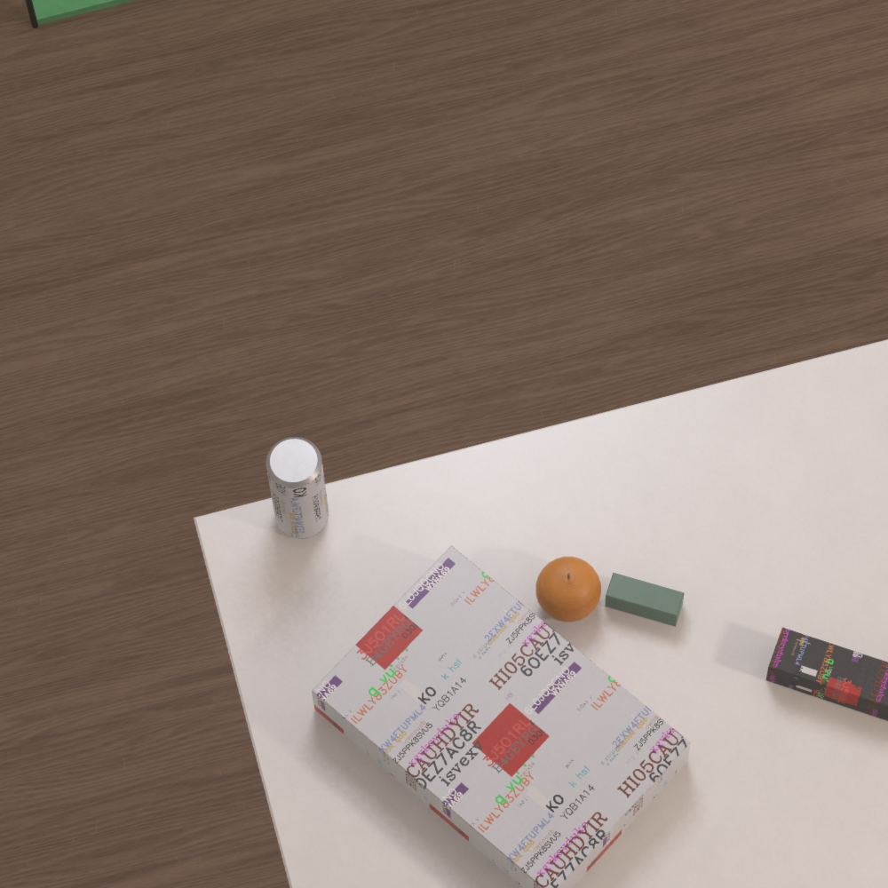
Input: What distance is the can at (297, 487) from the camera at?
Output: 10.5 feet
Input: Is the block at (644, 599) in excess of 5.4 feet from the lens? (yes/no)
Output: Yes
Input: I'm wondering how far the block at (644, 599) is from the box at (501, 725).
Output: 0.6 feet
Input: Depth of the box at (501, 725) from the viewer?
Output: 10.4 feet
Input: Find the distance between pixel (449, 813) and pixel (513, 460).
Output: 1.3 feet
